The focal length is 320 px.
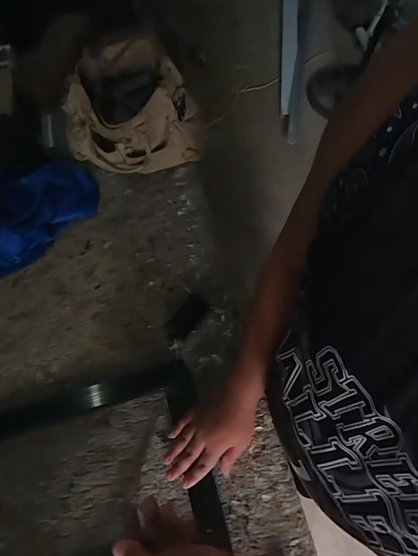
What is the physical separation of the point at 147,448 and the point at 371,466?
387mm

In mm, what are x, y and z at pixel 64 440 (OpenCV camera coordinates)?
(-241, 271, 532)

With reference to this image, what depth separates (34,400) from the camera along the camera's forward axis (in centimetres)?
55.6

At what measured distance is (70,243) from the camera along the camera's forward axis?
0.68 meters

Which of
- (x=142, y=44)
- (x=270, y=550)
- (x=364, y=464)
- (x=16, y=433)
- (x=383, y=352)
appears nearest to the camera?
(x=383, y=352)

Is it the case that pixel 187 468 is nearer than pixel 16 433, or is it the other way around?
pixel 187 468

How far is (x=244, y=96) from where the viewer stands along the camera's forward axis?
5.967 ft

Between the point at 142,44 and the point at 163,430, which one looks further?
the point at 142,44

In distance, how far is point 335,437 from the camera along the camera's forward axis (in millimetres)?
265

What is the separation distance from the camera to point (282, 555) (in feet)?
1.50

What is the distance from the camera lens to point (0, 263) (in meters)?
0.65

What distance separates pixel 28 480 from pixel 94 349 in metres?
0.22

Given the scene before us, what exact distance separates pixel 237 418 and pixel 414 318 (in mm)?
374

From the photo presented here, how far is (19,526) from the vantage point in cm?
48.8

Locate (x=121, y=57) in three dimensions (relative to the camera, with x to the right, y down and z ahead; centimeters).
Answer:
(-17.3, -43.5, 62.8)

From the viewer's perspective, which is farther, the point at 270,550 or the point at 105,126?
the point at 105,126

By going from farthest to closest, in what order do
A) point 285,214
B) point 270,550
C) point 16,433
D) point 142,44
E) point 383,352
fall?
1. point 285,214
2. point 142,44
3. point 16,433
4. point 270,550
5. point 383,352

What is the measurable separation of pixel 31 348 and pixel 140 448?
0.897ft

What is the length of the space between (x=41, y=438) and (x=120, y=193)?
0.50 metres

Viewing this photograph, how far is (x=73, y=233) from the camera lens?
0.69 metres

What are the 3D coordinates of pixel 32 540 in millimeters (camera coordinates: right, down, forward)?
(-267, 397, 481)

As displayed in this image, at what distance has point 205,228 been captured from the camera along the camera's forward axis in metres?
0.69

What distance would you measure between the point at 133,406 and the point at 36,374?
7.51 inches
